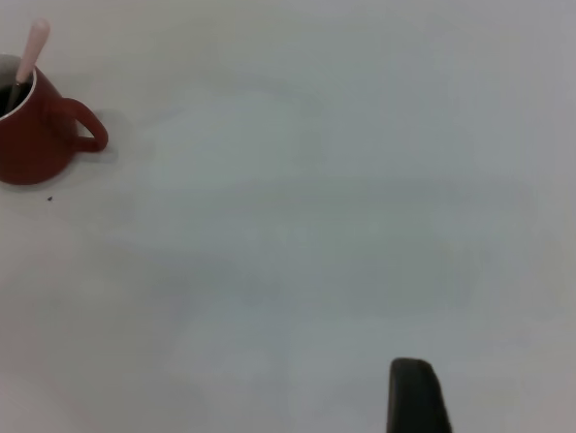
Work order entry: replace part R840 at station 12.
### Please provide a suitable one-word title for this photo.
Mug

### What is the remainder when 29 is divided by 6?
The remainder is 5.

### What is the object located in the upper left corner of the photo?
It is a dark red mug with a pink-handled utensil standing in it.

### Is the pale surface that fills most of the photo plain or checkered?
Plain

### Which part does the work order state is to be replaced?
Part R840

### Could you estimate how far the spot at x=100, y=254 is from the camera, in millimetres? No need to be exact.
540 mm

